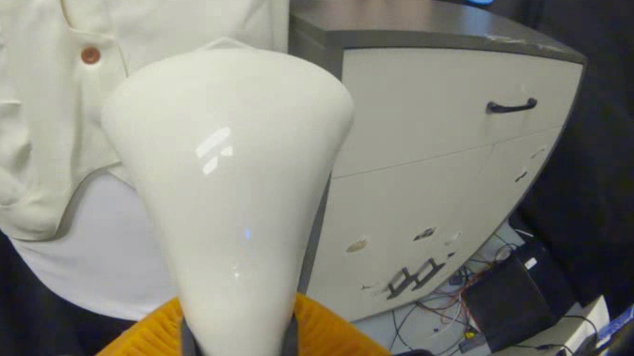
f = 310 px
Tell me the distance between the camera and the white underlayer seen at (x=86, y=261). Give it in centimetres. Answer in a sentence.
The camera is 28.5 cm from the white underlayer seen at (x=86, y=261).
Report the point-to-point distance between the cabinet seen at (x=444, y=140) and the cream shirt seen at (x=86, y=7). Give it in centimetres. Answer in a sentence.
It's about 36.3 cm.
How far into the scene is the cream shirt seen at (x=86, y=7), counting from the camera (centimetres)? Tell me briefly.
14.1 cm or so.
Need the farther of the cabinet seen at (x=444, y=140) and the spot at pixel (x=374, y=47) from the camera. Tell me briefly.
Farther: the cabinet seen at (x=444, y=140)
The spot at pixel (x=236, y=261) is it farther from camera than the spot at pixel (x=24, y=243)? (yes/no)
No.
distance camera the spot at pixel (x=54, y=272)
Give it in centimetres. Answer in a sentence.
Its depth is about 28.3 cm.
Please determine whether the spot at pixel (x=75, y=84) is closer to the camera than the spot at pixel (x=456, y=147). (yes/no)
Yes.
Could you tell me how far apart the white underlayer seen at (x=86, y=261) and the spot at pixel (x=393, y=106) really are (centimetres)? Answer in a sentence.
The distance is about 39.4 cm.
